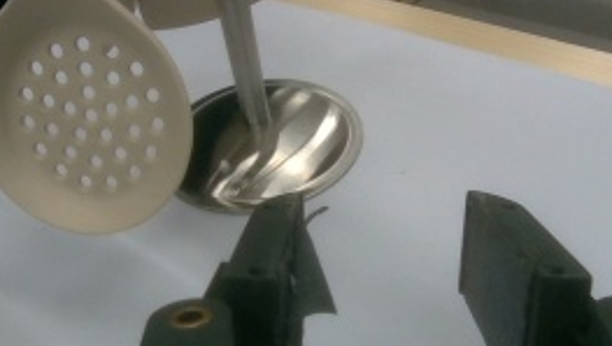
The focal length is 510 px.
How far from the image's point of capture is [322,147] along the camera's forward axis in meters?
0.353

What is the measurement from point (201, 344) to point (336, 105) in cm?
33.0

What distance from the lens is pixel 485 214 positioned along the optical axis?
88mm

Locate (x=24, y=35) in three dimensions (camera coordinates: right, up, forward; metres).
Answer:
(-0.120, 0.058, 0.227)

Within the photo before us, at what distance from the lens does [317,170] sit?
0.339 meters

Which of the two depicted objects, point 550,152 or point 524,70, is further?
point 524,70

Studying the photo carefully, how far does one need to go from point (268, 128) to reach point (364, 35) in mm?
161

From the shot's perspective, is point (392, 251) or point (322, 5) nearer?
point (392, 251)

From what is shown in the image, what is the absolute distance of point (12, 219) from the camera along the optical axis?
1.117 ft

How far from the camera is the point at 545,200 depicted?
303 millimetres

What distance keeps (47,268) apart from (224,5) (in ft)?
0.613

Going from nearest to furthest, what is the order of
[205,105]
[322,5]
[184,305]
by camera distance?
[184,305] < [205,105] < [322,5]

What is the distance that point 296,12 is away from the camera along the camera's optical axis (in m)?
0.509

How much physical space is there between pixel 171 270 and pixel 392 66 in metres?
0.247

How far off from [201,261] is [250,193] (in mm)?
55

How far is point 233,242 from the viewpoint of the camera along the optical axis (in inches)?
12.05

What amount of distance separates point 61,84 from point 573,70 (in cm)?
39.8

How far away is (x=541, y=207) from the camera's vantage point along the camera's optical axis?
0.985 feet

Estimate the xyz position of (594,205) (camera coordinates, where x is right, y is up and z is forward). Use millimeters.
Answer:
(176, -20, 297)

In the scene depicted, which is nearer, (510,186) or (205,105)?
(510,186)

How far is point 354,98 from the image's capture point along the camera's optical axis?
1.306ft

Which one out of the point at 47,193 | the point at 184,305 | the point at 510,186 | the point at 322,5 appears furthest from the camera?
the point at 322,5

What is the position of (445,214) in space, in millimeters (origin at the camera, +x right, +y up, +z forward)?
(86, -26, 304)
